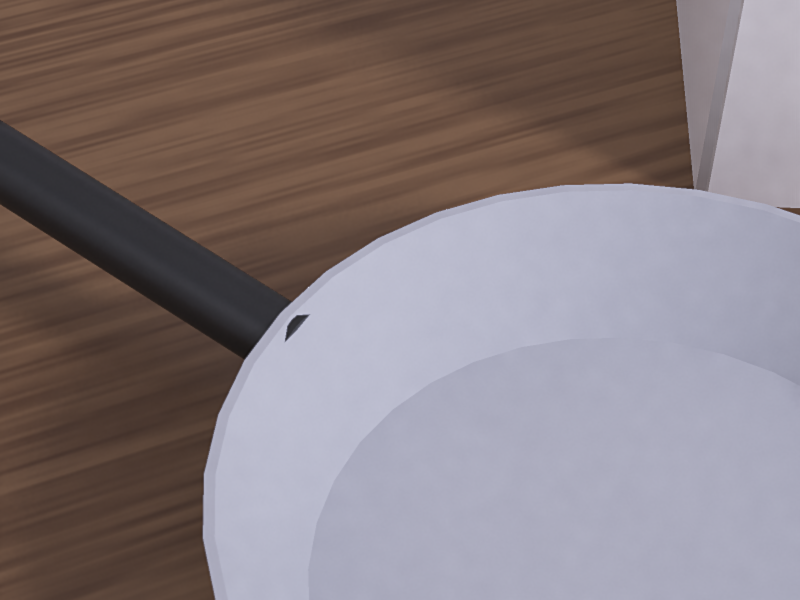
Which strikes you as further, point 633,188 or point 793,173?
point 793,173

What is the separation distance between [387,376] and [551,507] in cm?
6.4

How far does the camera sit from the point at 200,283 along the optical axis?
1.768ft

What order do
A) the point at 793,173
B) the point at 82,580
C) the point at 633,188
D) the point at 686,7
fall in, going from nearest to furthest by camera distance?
the point at 82,580 → the point at 633,188 → the point at 793,173 → the point at 686,7

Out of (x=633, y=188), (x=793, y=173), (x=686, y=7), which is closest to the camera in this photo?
(x=633, y=188)

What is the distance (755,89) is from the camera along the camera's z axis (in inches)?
23.64

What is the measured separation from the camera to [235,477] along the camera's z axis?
50.2cm

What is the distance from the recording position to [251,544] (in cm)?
49.7

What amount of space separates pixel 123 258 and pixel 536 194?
127mm

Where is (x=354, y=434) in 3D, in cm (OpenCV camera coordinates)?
(-1.4, 4.0, 55.4)

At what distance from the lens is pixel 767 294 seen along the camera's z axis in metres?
0.574

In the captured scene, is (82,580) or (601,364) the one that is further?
(601,364)

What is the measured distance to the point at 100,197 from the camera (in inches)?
21.66

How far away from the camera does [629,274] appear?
0.582m

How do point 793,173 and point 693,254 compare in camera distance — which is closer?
point 693,254

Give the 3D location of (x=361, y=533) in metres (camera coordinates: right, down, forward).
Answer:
(-0.011, 0.067, 0.532)

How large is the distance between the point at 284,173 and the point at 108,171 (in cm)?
6.1

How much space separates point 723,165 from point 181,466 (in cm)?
21.0

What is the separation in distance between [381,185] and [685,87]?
0.401 feet

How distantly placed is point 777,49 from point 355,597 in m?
0.220

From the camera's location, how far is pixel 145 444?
0.559 metres

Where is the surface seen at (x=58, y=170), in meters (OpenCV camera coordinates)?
(-0.101, -0.038, 0.554)

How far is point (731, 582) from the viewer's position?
52.3 cm
